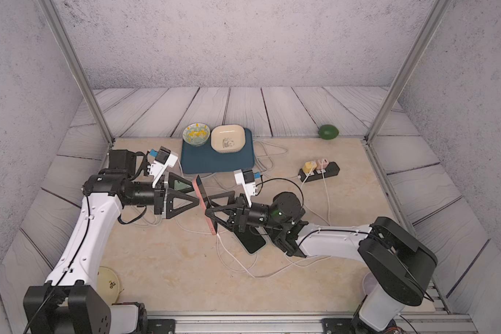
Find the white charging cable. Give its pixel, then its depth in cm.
(250, 261), 87.9 cm
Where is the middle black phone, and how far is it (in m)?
(249, 237), 0.906 m
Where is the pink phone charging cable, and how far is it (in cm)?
(296, 266), 86.5 cm
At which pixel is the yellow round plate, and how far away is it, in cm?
(107, 284), 83.0 cm
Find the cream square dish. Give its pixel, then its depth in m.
(224, 139), 1.193 m
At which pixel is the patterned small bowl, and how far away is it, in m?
(195, 134), 1.210 m
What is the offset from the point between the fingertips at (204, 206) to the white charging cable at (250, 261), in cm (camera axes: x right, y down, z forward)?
13.3, 21.1, 19.1
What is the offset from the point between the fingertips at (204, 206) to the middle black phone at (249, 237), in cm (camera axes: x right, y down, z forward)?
13.0, 14.1, 21.8
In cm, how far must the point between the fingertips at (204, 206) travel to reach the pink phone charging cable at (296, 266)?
39.4
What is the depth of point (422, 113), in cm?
95.2
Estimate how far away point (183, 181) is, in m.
0.712
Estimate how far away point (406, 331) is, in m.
0.733
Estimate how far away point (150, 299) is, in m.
0.823
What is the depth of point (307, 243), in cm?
61.8
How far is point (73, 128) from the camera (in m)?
0.995
